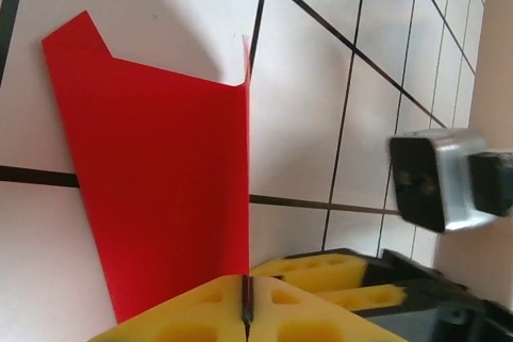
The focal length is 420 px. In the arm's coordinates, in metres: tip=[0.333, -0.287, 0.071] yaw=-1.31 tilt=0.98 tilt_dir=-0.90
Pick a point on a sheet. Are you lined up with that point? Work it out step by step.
Sheet: pixel (159, 174)
Where the gripper would land if lowered vertically: (90, 241)
Gap right in the picture ≈ 0.023 m
Gap up in the picture ≈ 0.019 m
Picture right, in the arm's axes = (cos(yaw), sin(yaw)) = (cos(-1.31), sin(-1.31)) = (0.258, -0.966)
Picture up, in the arm's axes = (-sin(yaw), cos(yaw)) = (0.966, 0.258)
Move = gap right × picture right + gap up × picture up = 0.023 × (0.258, -0.966) + 0.019 × (0.966, 0.258) = (0.024, -0.017) m
Target = tip + move = (0.333, -0.287) + (0.024, -0.017) = (0.357, -0.304) m
Length of the move = √(0.024² + (-0.017)²) = 0.029 m
Lined up (within 0.02 m)? 0.029 ≥ 0.02, so no
